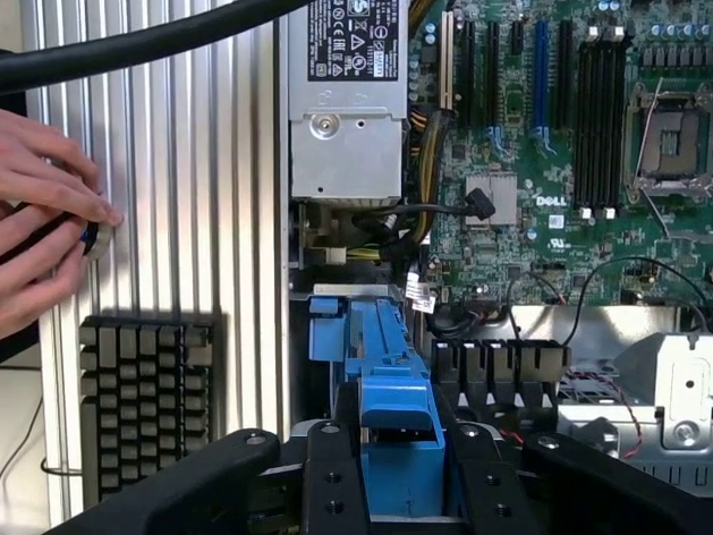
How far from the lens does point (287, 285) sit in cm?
26.1

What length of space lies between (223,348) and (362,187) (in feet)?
0.836

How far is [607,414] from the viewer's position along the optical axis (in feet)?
1.063

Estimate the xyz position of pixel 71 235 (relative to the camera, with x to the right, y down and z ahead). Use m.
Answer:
(-0.248, -0.028, 0.384)

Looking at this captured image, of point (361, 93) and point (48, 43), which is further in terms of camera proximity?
point (48, 43)

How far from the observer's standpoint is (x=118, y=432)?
1.340 ft

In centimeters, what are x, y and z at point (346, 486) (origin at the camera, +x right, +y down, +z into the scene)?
(-0.2, 4.1, 8.2)

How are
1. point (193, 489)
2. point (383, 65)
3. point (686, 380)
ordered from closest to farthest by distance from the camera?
point (193, 489) → point (383, 65) → point (686, 380)

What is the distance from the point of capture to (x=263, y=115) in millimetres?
415

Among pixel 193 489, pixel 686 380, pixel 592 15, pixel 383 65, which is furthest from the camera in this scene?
pixel 592 15

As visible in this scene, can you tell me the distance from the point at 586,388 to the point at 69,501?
20.07 inches

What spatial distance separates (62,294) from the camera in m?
0.374

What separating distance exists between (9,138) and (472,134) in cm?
38.1

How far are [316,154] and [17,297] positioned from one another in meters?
0.281

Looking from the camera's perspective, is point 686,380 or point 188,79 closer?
point 686,380

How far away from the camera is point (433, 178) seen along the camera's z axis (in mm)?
317

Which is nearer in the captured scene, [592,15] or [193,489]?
[193,489]

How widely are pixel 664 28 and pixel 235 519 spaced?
482 mm

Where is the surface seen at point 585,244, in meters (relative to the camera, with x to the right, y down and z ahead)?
(0.205, -0.021, 0.398)

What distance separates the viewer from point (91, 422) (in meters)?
0.406

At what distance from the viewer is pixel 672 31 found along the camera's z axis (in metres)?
0.375

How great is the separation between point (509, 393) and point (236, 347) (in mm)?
252

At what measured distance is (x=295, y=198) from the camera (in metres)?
0.266
